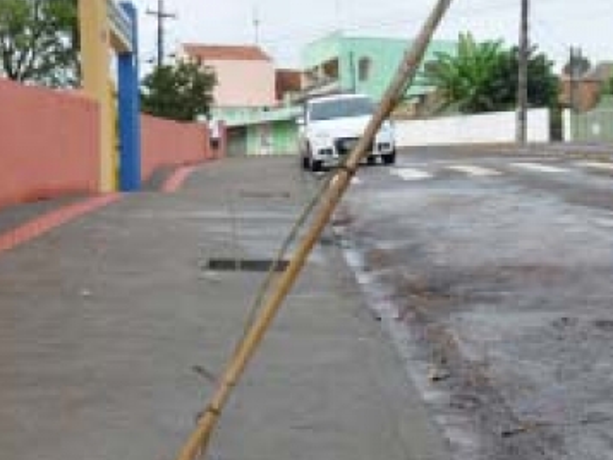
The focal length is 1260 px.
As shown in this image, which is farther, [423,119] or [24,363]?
[423,119]

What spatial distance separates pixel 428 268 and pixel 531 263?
2.68 ft

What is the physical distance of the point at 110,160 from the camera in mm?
23750

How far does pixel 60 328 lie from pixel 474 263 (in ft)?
14.1

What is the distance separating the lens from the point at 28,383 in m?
5.50

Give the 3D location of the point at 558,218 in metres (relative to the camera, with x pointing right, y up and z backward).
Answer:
(2.69, 0.11, -13.59)

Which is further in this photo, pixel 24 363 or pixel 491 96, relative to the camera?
pixel 491 96

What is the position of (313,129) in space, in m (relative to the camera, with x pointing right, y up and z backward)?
(0.14, 2.12, -26.71)

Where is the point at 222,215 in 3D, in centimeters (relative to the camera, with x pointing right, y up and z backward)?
(-105, 18, -1564)

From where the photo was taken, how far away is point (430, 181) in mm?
20627

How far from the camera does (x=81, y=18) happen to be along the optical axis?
21289 mm

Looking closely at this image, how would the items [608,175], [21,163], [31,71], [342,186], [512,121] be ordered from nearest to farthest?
[342,186]
[21,163]
[608,175]
[31,71]
[512,121]

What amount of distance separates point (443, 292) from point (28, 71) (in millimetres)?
40552

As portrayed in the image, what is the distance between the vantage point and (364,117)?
27138 mm

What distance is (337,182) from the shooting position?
3.24 metres

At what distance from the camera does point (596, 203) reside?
15337 millimetres

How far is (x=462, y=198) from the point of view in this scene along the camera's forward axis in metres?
16.9

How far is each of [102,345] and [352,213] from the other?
9447mm

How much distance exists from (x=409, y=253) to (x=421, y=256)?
37 cm

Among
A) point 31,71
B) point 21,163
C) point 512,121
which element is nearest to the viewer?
point 21,163

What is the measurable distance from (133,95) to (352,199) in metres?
8.86

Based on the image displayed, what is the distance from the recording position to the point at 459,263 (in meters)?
10.4

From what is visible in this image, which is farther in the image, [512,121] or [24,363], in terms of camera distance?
[512,121]
